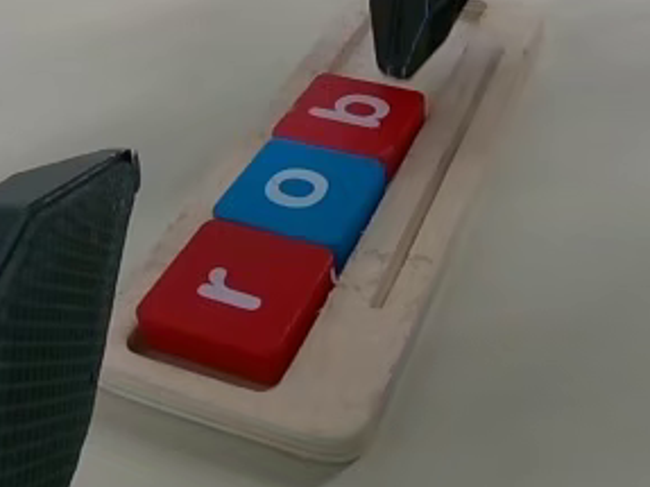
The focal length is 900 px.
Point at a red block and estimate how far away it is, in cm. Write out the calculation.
Position in the image: (234, 306)
Endpoints: (159, 279), (312, 321)
Span in pixels = √((312 - 159)² + (321 - 279)²) = 159 px
Actual span ≈ 3.3 cm
Distance = focal length · actual span / span in pixels = 900 · 3.3 / 159 = 18.7 cm
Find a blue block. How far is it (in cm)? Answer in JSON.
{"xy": [304, 193], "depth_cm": 20.6}
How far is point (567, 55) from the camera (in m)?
0.278
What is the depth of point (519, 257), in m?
0.209
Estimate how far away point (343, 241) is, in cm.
19.5
